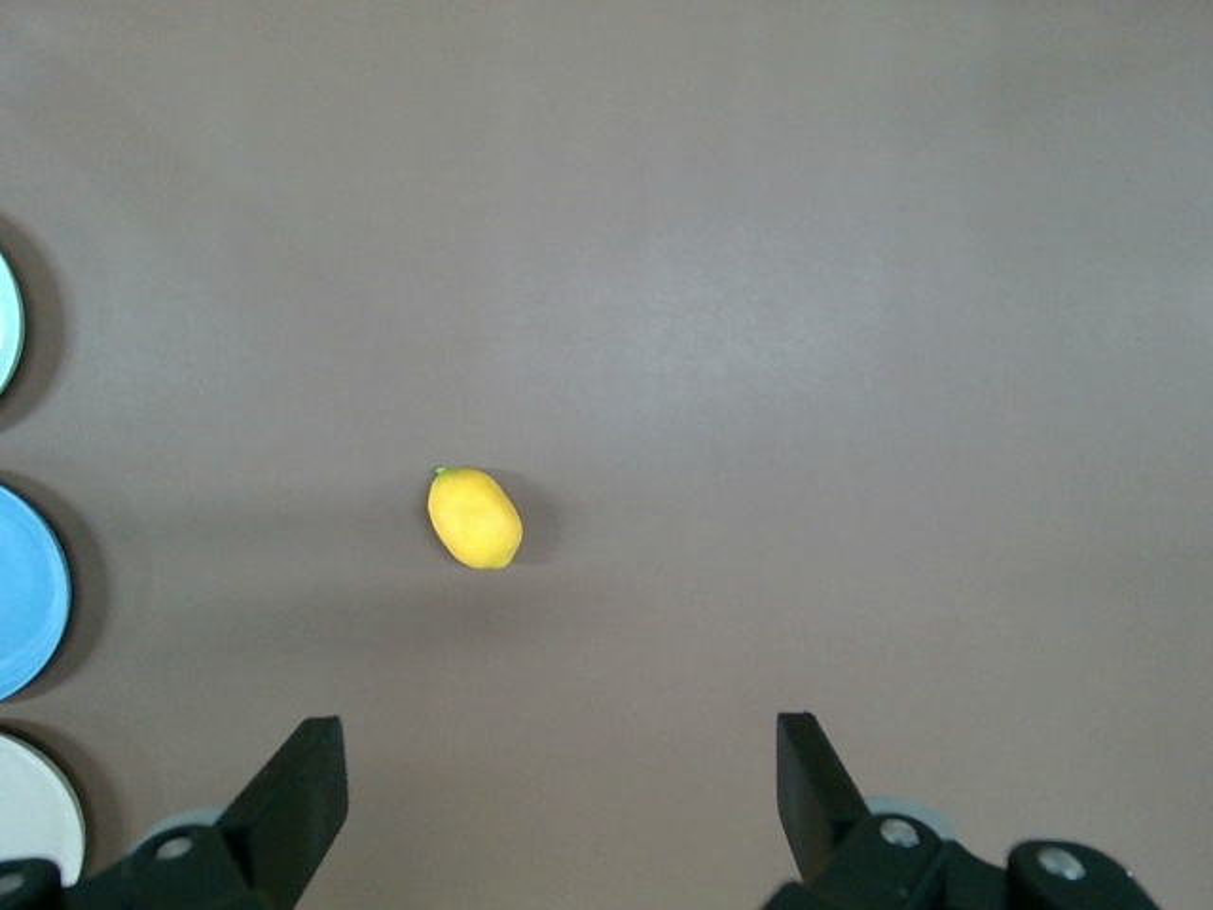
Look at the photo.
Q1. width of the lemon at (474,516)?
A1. 2.6 inches.

